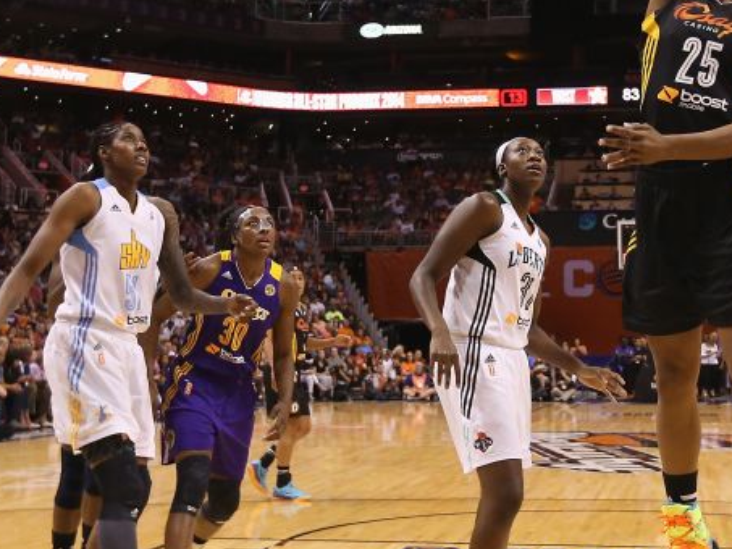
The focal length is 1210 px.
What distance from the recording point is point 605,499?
10274mm

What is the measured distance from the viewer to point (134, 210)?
18.3 feet

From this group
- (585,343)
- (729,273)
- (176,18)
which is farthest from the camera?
(176,18)

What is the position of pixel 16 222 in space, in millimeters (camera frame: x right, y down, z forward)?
(-7884, -1262, 29174)

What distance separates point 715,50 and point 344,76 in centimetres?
3373

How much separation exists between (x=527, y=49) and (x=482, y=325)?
105 ft

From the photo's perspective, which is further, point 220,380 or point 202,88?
point 202,88

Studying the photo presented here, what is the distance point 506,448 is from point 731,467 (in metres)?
8.34

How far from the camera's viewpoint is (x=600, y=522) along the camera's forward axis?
9.04m

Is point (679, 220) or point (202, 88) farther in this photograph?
point (202, 88)

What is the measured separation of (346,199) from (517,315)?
31.0 meters

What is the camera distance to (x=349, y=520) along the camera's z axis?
9.48m

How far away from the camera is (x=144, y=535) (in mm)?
8736

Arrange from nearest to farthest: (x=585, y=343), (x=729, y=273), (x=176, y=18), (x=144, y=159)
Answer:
(x=729, y=273) < (x=144, y=159) < (x=585, y=343) < (x=176, y=18)

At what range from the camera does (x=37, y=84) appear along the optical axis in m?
33.8

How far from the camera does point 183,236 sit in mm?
31245

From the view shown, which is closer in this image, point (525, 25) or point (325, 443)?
point (325, 443)

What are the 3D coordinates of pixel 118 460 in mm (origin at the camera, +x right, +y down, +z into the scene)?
(-1000, 759, 5285)

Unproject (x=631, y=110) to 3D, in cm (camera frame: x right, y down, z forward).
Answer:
(783, -484, 3504)

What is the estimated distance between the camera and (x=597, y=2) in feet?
110

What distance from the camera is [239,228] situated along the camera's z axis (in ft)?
22.2

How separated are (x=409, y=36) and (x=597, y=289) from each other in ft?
35.6

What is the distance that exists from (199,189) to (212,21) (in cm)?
496
